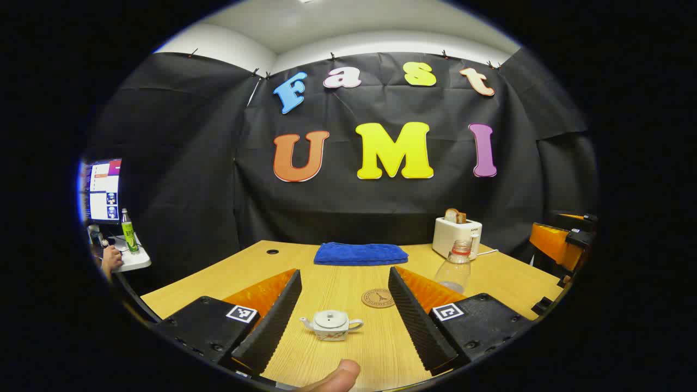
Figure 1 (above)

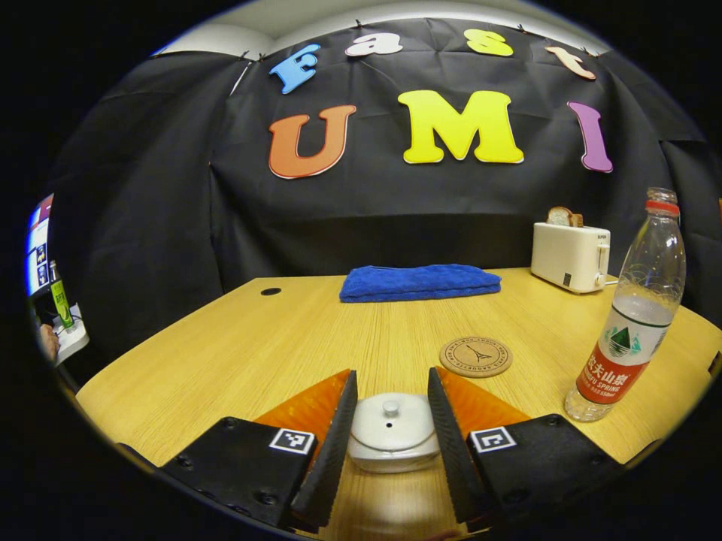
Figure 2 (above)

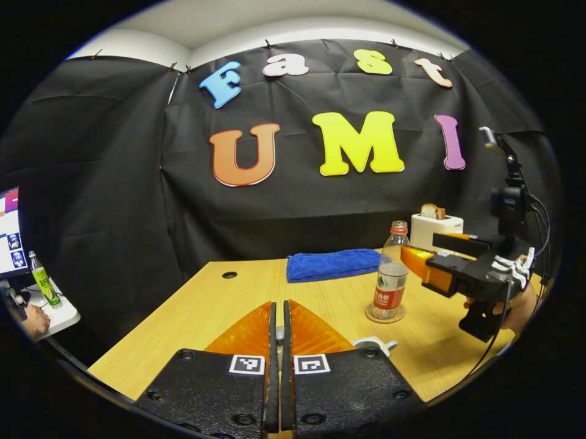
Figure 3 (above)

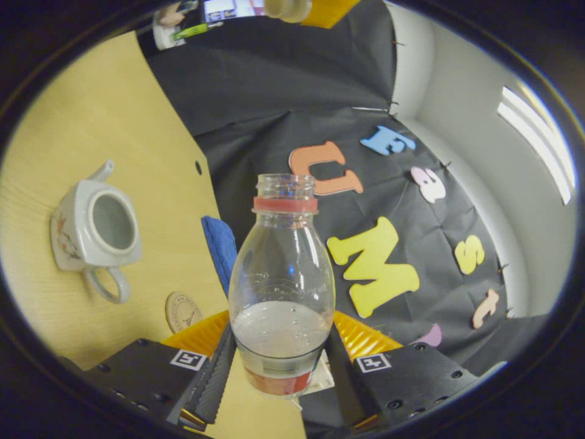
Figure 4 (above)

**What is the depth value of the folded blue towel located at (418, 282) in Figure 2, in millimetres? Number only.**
459

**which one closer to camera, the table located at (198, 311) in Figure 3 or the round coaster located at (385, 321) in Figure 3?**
round coaster

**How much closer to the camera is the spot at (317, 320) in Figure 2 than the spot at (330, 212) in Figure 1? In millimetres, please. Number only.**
339

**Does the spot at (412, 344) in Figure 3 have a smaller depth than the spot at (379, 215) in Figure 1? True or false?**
True.

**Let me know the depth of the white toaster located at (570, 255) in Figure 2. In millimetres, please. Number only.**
338

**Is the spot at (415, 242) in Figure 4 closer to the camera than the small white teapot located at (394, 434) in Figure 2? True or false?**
False.

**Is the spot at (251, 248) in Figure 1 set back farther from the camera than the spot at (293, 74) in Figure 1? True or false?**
False.

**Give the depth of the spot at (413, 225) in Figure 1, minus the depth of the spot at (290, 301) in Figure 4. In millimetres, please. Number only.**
605

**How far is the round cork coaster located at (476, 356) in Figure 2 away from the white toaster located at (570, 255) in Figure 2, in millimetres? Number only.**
329

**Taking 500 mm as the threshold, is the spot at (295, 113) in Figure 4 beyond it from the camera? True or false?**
True.

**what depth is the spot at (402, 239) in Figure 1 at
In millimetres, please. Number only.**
703

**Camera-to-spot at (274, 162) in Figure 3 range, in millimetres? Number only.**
713

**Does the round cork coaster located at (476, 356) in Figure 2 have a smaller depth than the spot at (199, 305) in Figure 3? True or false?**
True.

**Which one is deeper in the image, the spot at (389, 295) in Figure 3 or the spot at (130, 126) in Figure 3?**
spot at (130, 126) in Figure 3

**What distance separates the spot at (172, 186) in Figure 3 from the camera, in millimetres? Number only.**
739

